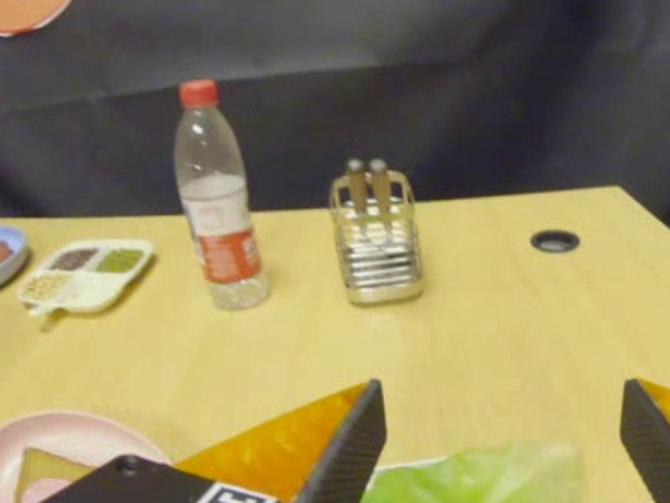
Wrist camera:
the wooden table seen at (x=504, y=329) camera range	0.393 metres
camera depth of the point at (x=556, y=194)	0.652 metres
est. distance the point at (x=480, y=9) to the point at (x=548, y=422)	0.654 metres
